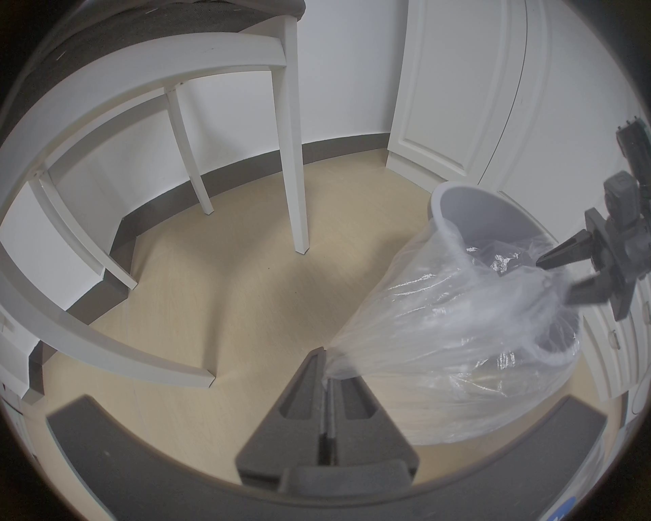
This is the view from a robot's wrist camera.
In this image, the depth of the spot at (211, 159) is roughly 48.4 cm.
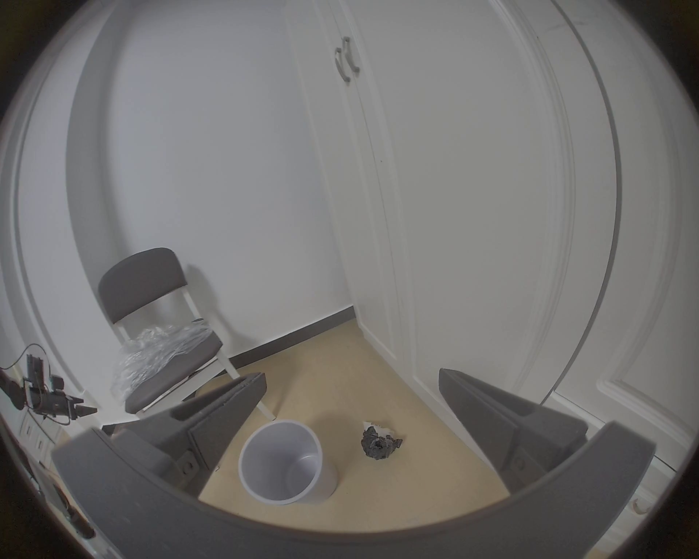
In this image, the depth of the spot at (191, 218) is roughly 68.2 cm.
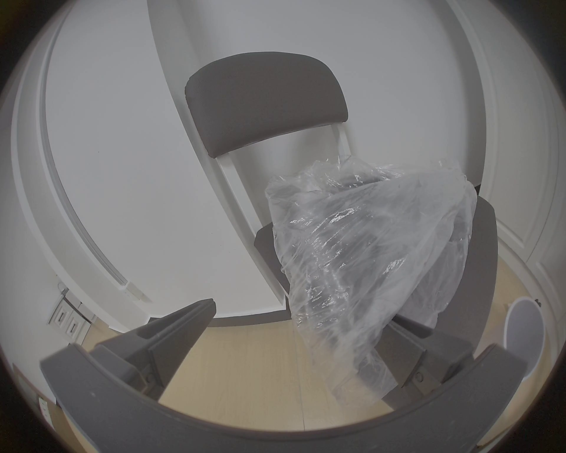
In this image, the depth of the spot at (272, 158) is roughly 50.9 cm.
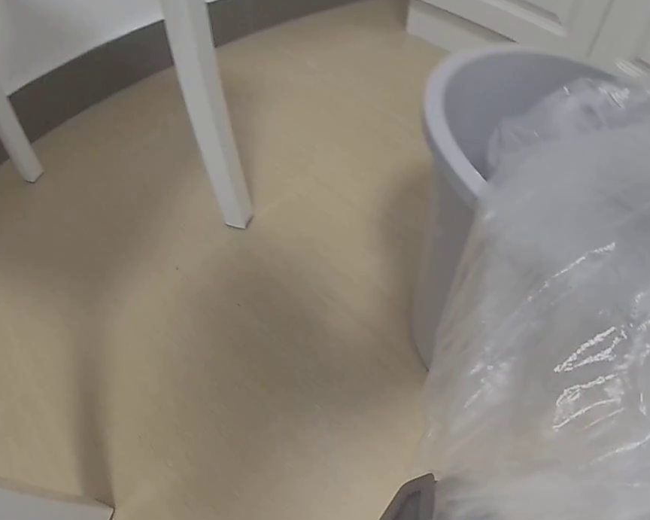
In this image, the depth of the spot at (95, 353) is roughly 38.5 cm.
